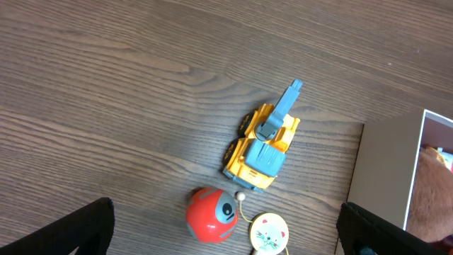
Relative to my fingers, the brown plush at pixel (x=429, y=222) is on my right.
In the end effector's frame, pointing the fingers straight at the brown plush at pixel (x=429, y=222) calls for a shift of 22.3cm right and 13.0cm down.
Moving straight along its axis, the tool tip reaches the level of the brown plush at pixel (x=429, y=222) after 10.9cm.
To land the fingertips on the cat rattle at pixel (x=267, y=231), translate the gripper 5.1cm right, 16.7cm down and 12.8cm forward.
